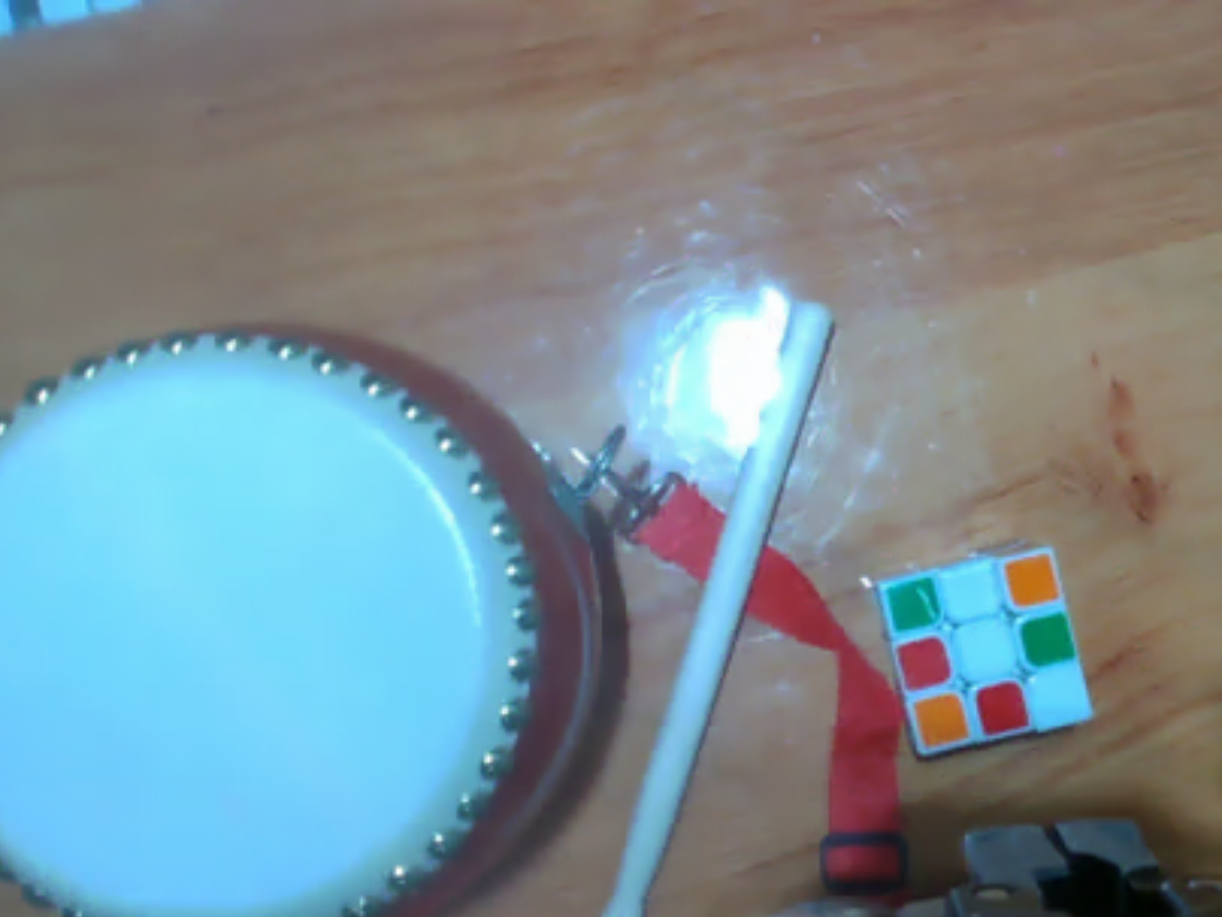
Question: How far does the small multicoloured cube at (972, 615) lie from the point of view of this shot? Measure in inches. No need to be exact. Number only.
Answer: 16

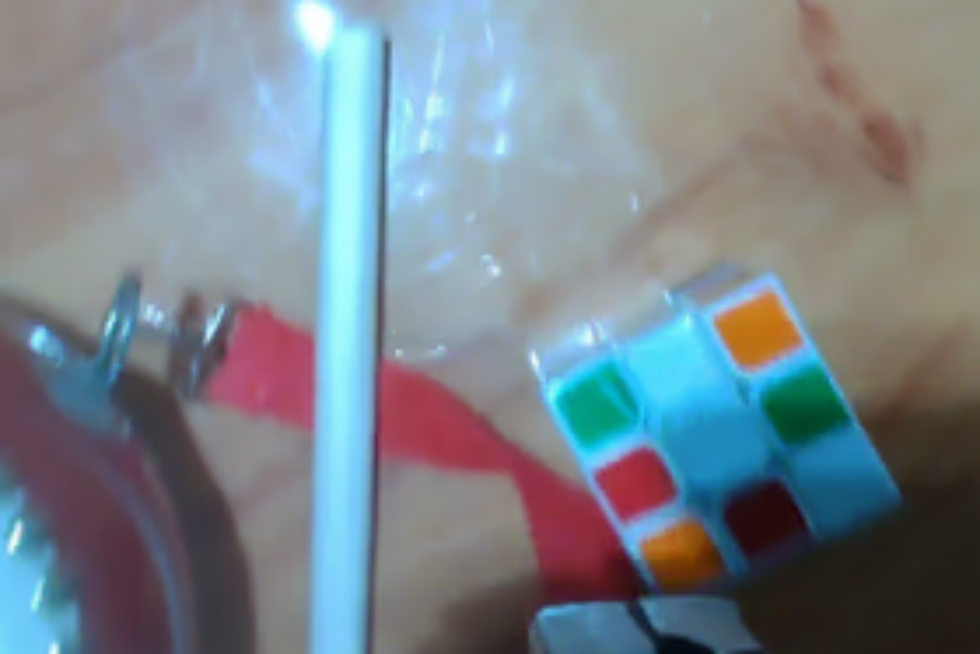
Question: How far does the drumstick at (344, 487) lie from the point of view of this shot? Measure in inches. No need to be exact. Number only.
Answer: 15

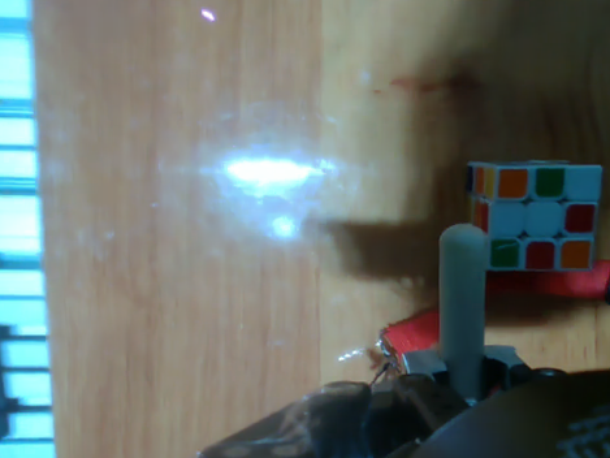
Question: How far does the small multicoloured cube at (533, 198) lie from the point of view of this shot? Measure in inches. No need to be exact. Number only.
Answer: 12

